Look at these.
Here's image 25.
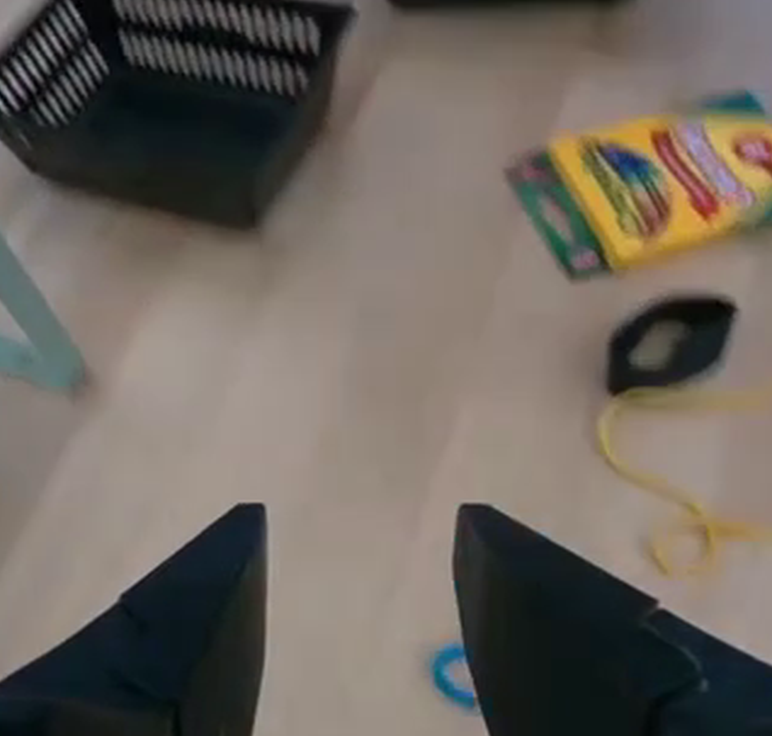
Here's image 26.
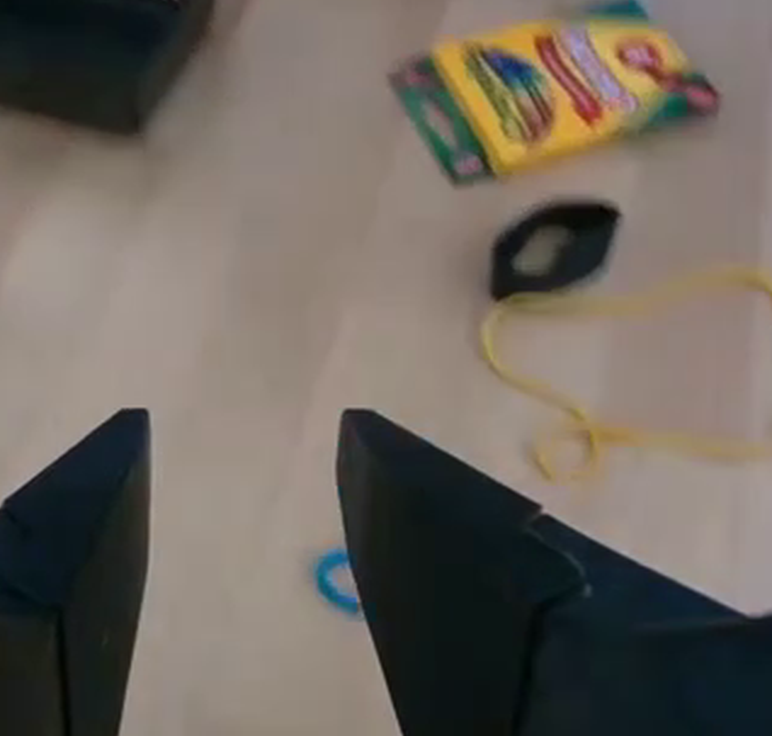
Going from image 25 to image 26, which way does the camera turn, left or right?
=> right
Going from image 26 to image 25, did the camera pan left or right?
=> left
